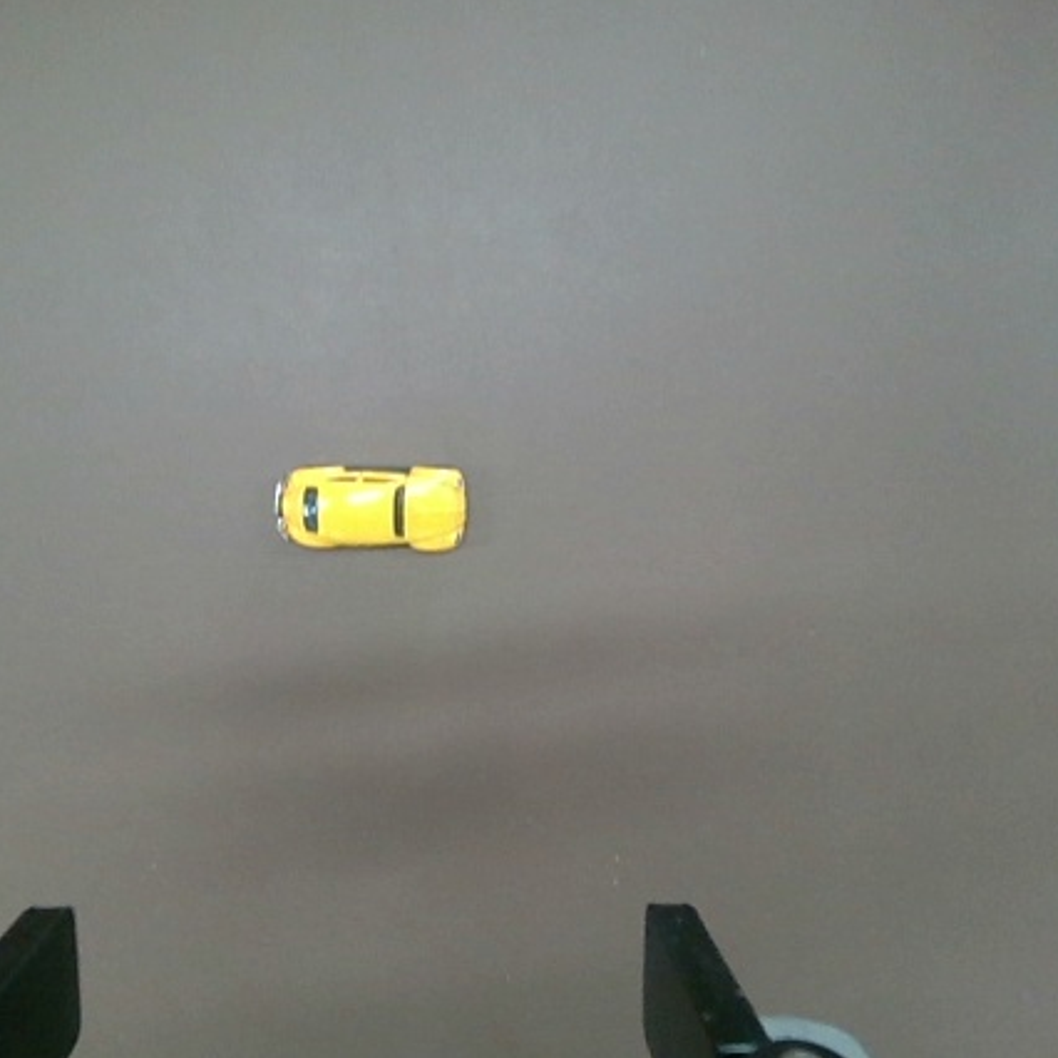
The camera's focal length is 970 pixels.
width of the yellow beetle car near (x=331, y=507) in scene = 1.8 inches
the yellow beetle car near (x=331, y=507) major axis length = 4.3 inches
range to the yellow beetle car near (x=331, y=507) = 21.3 inches
